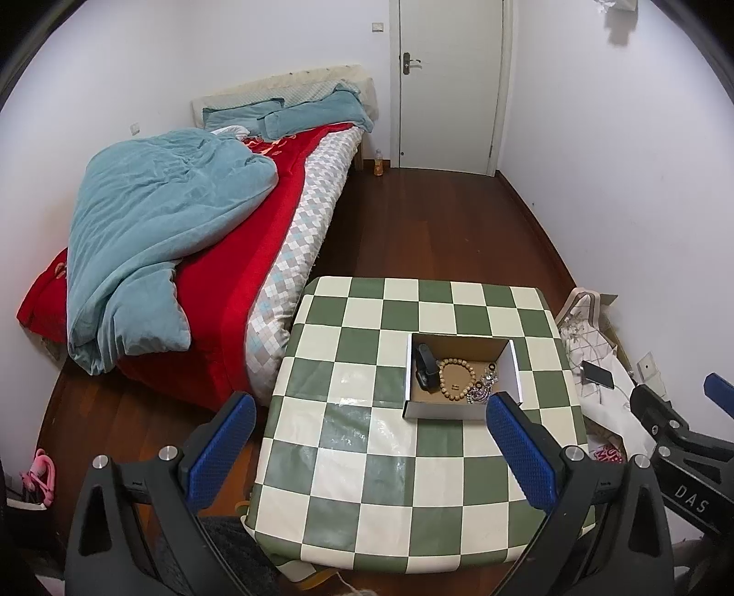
distance from the bed @ (193, 257) to pixel (356, 399) is roughly 21.3 inches
distance from pixel (327, 546) to the low table @ (367, 463) is roughly 5.7 inches
distance from pixel (185, 106) to pixel (575, 237) is roughly 119.6 inches
distance from pixel (310, 367) to pixel (397, 193) is roughly 65.2 inches
